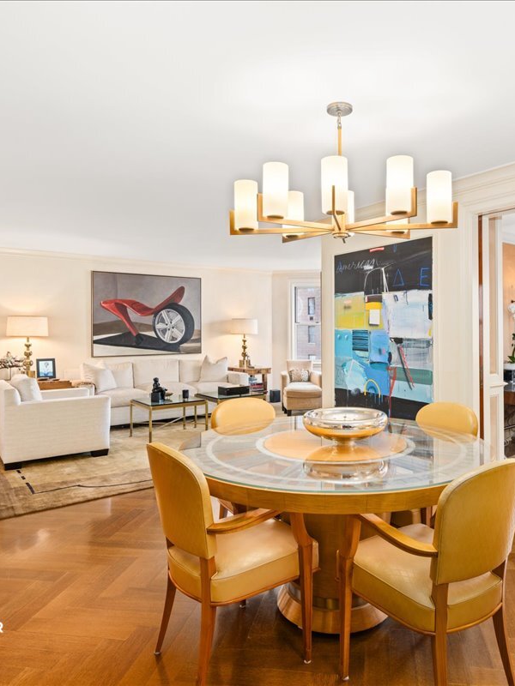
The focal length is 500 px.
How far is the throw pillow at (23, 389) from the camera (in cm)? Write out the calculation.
Edge pixels: (10, 383), (38, 383)
Real size ≈ 27.2 cm
Size in pixels = 38 - 10 = 28 px
Distance = focal length * real size / size in pixels = 500 * 27.2 / 28 = 485.7 cm
